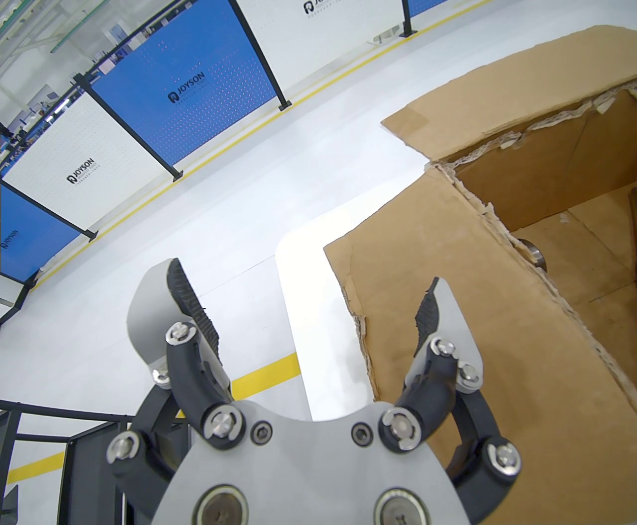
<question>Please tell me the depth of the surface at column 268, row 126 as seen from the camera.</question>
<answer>7.6 feet</answer>
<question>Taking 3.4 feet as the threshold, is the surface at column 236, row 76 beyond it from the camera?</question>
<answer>Yes</answer>
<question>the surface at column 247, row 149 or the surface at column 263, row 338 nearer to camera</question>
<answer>The surface at column 263, row 338</answer>
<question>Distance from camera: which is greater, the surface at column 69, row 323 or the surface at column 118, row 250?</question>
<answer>The surface at column 118, row 250</answer>
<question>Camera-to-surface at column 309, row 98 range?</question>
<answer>7.5 feet</answer>
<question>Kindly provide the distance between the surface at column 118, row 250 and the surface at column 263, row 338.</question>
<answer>6.6 feet</answer>
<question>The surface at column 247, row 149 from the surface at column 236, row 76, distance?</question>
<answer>2.2 feet</answer>
